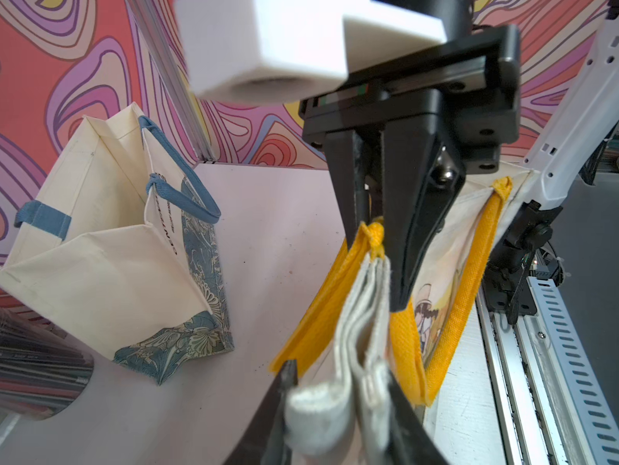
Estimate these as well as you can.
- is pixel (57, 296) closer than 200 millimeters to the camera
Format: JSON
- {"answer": false}
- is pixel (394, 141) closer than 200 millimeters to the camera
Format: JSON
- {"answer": true}
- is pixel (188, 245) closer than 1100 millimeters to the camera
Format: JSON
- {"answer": true}
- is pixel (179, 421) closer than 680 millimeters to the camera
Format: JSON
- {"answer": true}
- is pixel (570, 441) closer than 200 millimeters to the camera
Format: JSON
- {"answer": false}
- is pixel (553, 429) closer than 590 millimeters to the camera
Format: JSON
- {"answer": true}
